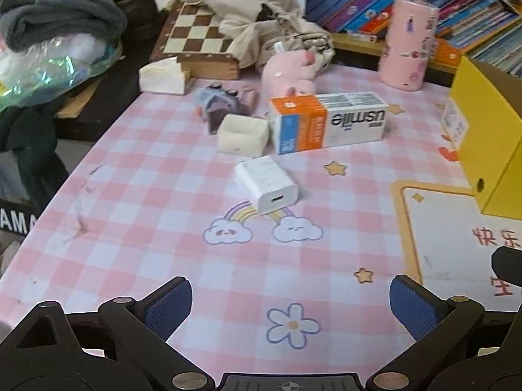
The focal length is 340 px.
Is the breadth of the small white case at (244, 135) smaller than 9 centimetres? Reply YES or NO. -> YES
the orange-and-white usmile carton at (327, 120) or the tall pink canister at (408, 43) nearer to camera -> the orange-and-white usmile carton
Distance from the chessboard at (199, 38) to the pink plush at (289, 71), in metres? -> about 0.190 metres
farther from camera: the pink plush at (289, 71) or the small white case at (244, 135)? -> the pink plush
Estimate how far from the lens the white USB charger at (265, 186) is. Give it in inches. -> about 12.3 inches
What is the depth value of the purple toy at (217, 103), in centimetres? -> about 40.3 centimetres
